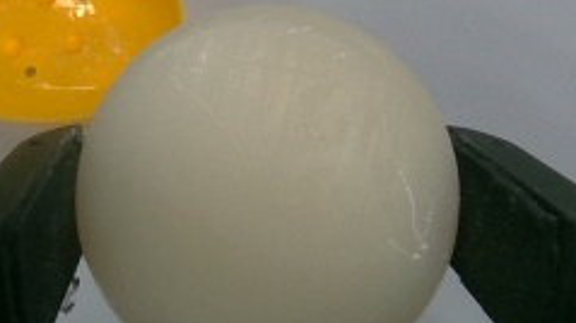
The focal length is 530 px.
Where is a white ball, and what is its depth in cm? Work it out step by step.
Pixel: (266, 177)
Opposite edges: (78, 197), (456, 197)
Span in the image = 456 - 78 = 378 px
True span: about 6.3 cm
Distance = focal length * true span / span in the image = 530 * 6.3 / 378 = 8.8 cm
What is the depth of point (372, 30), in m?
0.188
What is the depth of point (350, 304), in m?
0.080
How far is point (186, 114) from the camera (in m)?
0.083
